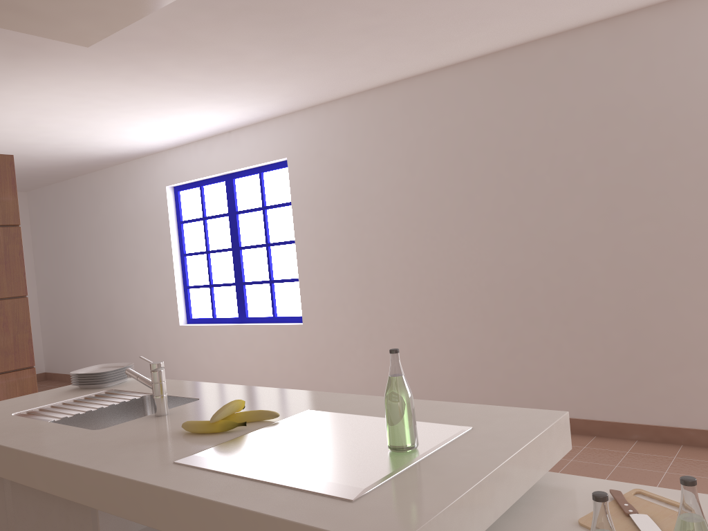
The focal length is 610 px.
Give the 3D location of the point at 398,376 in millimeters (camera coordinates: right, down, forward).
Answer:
(101, 251, 1385)

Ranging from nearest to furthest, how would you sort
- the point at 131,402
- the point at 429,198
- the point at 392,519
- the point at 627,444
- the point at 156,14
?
the point at 392,519 → the point at 131,402 → the point at 156,14 → the point at 627,444 → the point at 429,198

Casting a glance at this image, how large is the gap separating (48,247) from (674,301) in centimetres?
723

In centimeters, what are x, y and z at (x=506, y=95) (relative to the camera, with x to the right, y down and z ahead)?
(100, -111, 401)

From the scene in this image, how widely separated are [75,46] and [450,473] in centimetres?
306

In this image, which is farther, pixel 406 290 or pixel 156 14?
pixel 406 290

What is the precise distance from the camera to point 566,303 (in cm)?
387

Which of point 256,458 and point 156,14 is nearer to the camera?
point 256,458

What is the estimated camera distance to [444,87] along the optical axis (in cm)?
428

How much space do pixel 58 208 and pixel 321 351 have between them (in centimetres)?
445

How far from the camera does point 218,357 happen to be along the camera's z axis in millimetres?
5963

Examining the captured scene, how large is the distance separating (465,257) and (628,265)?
1.07 m

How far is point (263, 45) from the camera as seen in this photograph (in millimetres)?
3496

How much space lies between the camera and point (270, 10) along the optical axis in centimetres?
302

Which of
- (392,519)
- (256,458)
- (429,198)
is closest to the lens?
(392,519)

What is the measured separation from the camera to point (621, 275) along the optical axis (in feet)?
12.0

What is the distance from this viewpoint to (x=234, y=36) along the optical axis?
3317 millimetres

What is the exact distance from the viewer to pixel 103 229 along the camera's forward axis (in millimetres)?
7040

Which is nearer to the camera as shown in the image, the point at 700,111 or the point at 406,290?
the point at 700,111

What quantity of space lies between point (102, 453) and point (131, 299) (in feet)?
18.0

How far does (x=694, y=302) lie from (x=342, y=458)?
2823 mm

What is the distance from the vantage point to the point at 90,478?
4.92 feet

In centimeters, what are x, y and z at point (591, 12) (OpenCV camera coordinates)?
(134, -143, 347)
